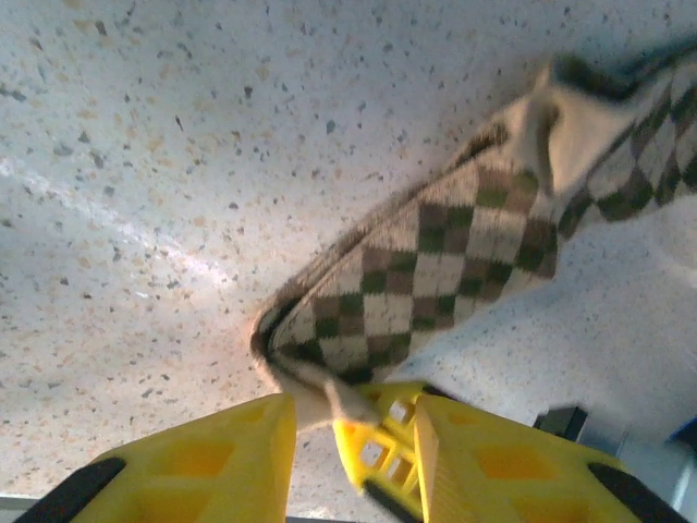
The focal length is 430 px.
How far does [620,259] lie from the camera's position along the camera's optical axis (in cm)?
25.7

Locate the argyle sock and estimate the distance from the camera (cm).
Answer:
[436,262], 18.3 cm

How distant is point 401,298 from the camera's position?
0.612ft

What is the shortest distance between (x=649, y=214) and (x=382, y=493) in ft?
0.70

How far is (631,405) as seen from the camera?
1.457ft

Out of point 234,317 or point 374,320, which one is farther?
point 374,320

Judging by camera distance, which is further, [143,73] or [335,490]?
[335,490]

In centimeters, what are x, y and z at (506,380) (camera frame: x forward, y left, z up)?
(28.8, -10.8, -8.2)

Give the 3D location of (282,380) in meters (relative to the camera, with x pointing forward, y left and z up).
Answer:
(0.175, 0.027, -0.049)

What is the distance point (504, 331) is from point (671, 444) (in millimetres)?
593

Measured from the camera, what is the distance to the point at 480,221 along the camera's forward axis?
18.0 centimetres

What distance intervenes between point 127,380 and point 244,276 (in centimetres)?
6.1

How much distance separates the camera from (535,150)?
0.17 metres

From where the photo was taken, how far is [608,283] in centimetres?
26.8

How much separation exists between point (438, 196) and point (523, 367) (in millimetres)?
178

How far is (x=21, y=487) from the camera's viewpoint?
0.17 metres

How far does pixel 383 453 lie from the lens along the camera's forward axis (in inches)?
6.73

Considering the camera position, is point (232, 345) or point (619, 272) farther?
point (619, 272)
